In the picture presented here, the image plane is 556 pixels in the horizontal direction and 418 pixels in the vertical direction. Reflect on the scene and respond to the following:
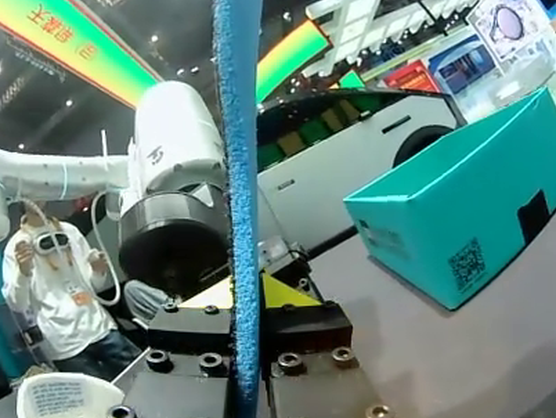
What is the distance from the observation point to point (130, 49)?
492.7 cm

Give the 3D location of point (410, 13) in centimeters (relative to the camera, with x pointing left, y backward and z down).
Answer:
(-381.3, -614.0, -515.4)

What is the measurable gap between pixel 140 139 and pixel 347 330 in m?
0.288

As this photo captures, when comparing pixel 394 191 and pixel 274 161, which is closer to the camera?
pixel 394 191

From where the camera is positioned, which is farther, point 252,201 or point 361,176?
point 361,176

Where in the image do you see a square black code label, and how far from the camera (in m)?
[469,262], 0.261 m

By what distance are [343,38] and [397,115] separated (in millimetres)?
5231

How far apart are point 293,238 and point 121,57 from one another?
5321 millimetres

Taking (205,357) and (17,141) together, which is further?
(17,141)

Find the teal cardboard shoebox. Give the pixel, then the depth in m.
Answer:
(451,198), 0.258 m

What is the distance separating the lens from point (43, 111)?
453.3cm

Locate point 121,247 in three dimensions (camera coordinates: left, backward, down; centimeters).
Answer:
(9.5, -16.1, 2.6)

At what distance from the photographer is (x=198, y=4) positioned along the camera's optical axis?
5.039 m

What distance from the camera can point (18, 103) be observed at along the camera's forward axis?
390.7cm

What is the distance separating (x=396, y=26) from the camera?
20.594ft

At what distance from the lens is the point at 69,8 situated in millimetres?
3418

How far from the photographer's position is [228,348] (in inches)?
3.08

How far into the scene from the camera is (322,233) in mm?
2584

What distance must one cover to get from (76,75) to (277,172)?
5144 millimetres
